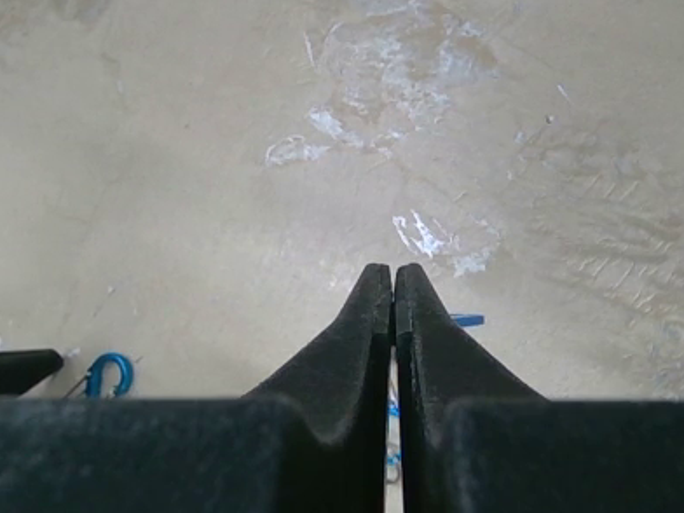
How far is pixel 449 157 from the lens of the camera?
288 mm

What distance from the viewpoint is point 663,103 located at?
0.253 meters

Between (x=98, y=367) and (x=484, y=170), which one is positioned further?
(x=98, y=367)

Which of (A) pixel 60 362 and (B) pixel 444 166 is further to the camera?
(A) pixel 60 362

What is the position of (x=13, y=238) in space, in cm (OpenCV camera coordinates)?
(-18.0, -1.1, 39.1)

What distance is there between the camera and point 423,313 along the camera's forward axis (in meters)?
0.111

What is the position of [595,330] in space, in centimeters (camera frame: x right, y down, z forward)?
(9.6, 2.8, 25.4)

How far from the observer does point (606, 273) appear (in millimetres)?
255

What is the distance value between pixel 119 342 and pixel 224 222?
80mm

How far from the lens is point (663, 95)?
25.3 cm

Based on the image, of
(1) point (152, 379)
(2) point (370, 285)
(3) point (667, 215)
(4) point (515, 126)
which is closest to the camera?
(2) point (370, 285)

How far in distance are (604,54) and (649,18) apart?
0.023 meters

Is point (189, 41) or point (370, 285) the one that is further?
point (189, 41)

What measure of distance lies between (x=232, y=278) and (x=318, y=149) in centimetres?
7.2

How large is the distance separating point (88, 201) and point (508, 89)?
0.745ft

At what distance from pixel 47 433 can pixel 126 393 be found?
324 mm

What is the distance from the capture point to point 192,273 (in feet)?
1.104

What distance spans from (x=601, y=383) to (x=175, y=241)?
20.7 centimetres

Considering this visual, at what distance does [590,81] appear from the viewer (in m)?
0.266

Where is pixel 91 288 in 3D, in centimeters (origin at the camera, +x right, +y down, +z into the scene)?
(-12.7, 1.6, 36.2)

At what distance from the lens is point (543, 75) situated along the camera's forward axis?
275 mm

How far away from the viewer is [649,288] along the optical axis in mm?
247

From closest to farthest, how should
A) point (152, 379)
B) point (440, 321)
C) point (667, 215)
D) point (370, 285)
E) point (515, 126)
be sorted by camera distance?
point (440, 321) < point (370, 285) < point (667, 215) < point (515, 126) < point (152, 379)
